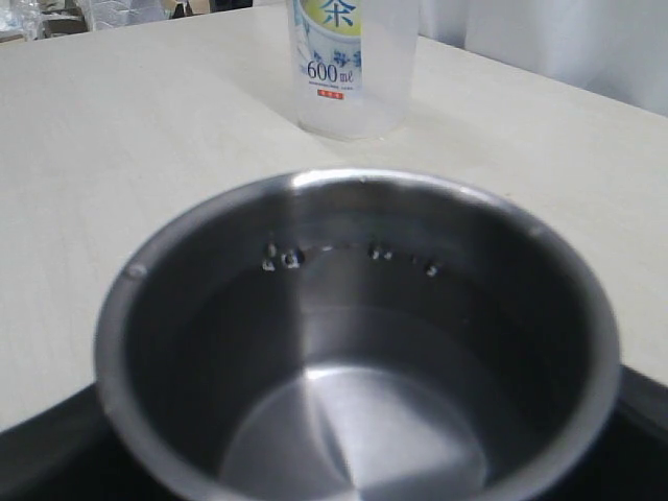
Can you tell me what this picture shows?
A shiny metal cup or pot fills the foreground on a pale table, with a clear container bearing a printed label behind it and some clutter in the far corner.
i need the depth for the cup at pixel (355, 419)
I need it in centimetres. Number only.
11.7
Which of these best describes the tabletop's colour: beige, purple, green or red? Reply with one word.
Beige
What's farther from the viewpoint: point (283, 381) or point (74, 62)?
point (74, 62)
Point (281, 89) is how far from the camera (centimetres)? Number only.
36.2
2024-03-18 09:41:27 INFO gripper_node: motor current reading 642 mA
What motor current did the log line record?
642 mA
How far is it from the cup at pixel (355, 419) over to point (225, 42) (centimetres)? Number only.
40.6
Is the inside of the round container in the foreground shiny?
Yes, its inside is shiny and reflects the light.
